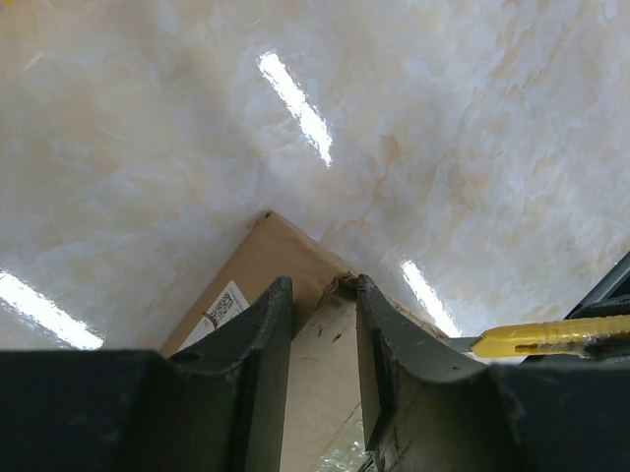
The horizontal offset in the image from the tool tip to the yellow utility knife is 10.3 cm right.
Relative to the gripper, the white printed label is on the left.
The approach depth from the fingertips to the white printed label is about 2.0 cm.
